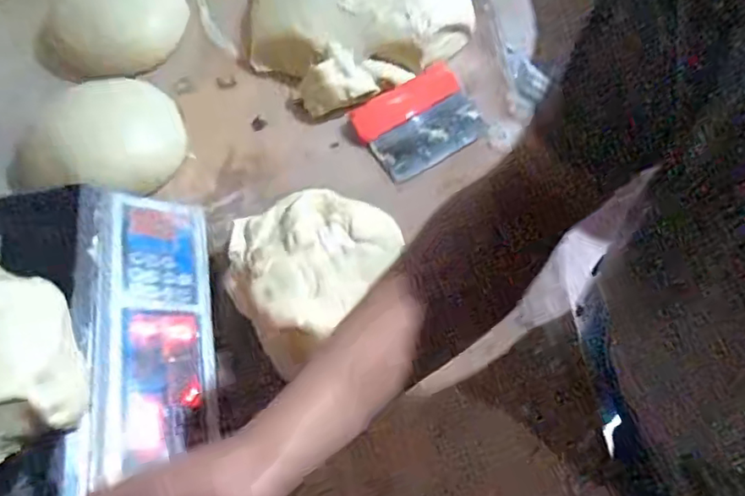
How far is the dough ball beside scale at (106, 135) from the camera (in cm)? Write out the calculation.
Edges: (42, 121), (184, 121)
Actual size ≈ 17.1 cm
Size in the image = 184 - 42 = 142 px
Focal length ≈ 600 px
Distance from the camera = focal length × actual size / size in the image = 600 × 17.1 / 142 = 72.3 cm
